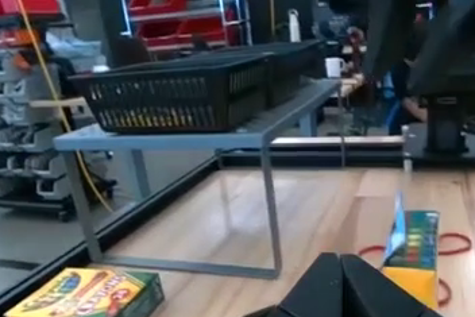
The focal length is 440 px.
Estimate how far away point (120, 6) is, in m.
4.399
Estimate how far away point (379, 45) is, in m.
0.256
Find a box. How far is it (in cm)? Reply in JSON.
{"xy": [85, 312], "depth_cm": 32.9}
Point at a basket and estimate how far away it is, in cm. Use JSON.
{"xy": [196, 95], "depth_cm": 34.6}
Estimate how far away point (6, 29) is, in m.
2.327
